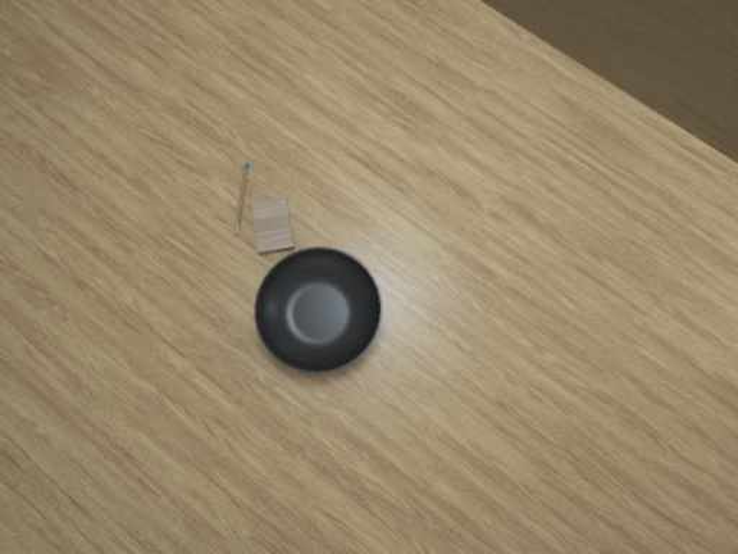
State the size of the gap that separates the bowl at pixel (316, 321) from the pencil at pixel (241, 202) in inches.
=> 3 inches.
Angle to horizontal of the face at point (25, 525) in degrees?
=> 0°.
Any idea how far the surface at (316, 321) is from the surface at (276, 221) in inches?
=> 6 inches.
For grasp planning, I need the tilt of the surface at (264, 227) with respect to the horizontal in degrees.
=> 0°.
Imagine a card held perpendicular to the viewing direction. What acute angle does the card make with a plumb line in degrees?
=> 76°.
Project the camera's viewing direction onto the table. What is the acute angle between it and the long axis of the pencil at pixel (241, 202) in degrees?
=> 6°.
